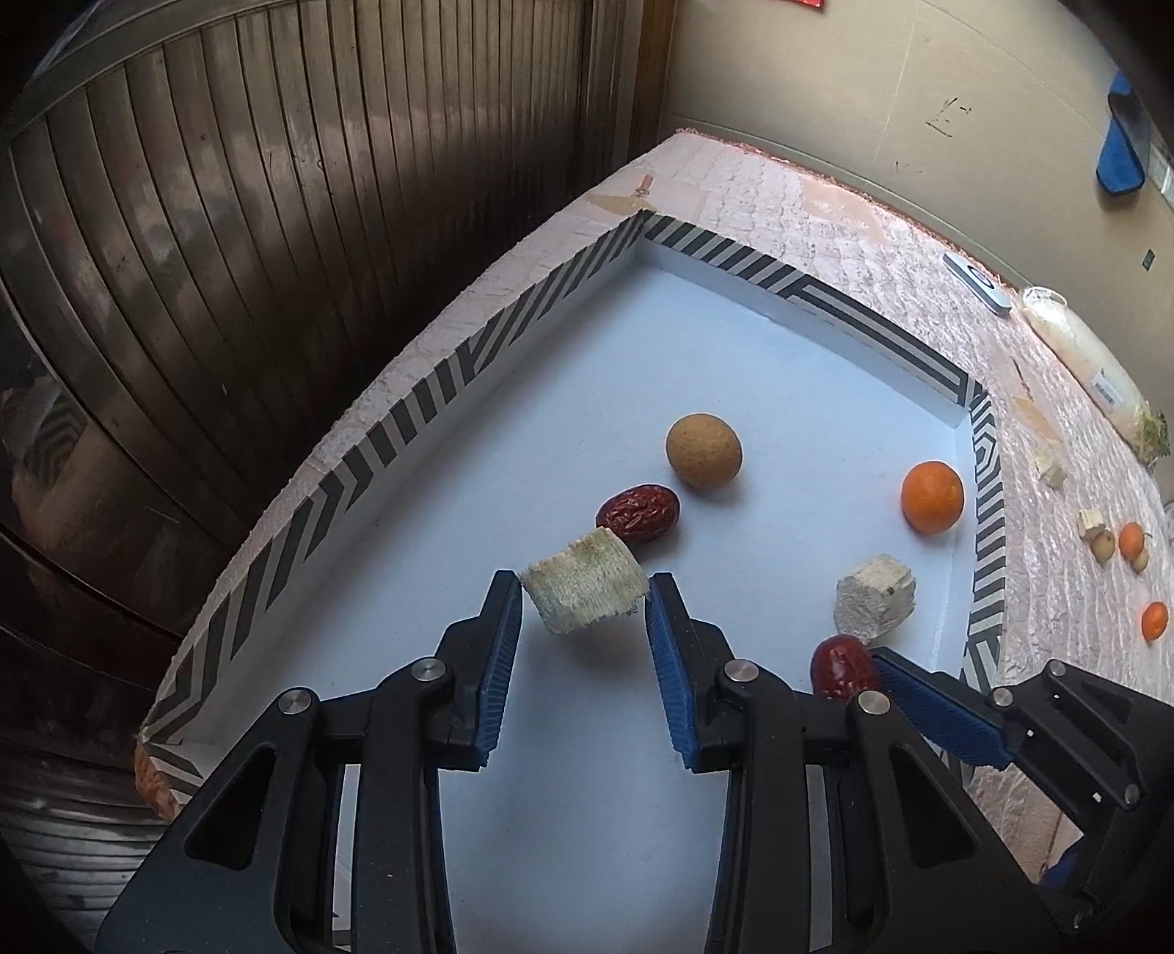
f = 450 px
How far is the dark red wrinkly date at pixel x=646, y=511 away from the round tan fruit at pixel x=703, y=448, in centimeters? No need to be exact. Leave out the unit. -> 3
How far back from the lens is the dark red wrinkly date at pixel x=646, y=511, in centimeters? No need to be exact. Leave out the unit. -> 14
